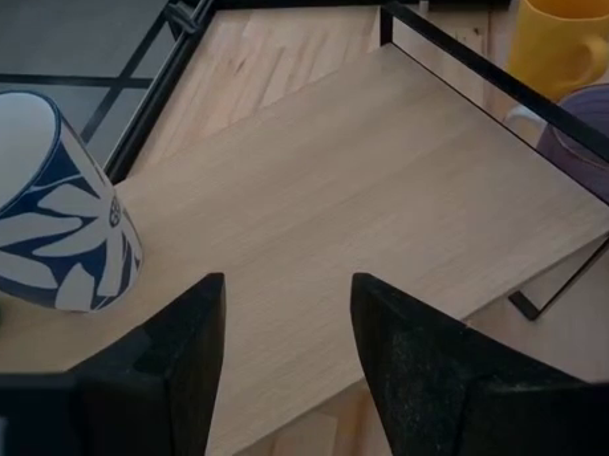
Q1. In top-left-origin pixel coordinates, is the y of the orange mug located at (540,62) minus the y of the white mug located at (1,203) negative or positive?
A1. negative

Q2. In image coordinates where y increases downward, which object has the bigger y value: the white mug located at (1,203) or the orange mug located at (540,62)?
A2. the white mug

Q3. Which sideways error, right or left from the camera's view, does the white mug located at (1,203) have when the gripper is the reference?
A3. left

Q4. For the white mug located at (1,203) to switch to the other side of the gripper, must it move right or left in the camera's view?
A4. right

